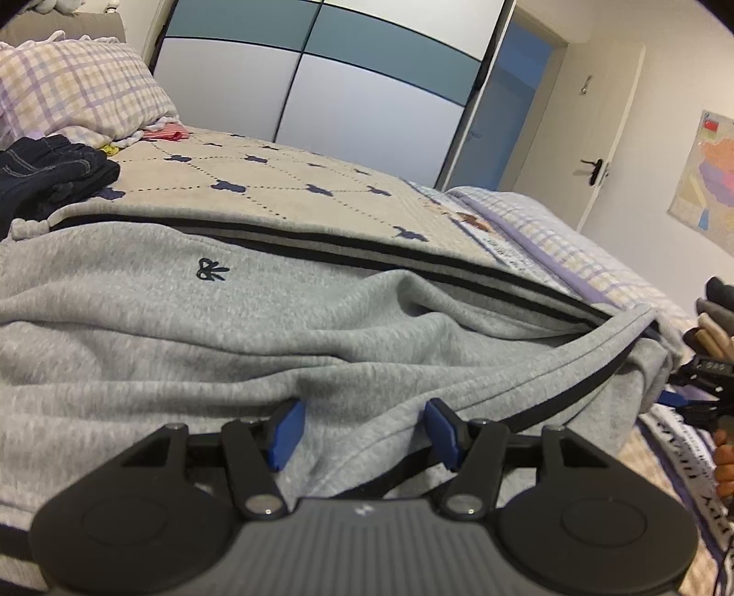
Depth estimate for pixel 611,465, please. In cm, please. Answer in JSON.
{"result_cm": 6.5}
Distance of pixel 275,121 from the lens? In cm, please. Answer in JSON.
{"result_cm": 140.9}
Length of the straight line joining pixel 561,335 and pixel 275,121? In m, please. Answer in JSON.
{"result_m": 1.591}
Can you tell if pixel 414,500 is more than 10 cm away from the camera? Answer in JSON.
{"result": false}
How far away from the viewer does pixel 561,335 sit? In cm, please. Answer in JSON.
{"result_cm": 33.9}
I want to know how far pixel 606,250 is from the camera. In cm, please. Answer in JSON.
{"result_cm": 157.4}
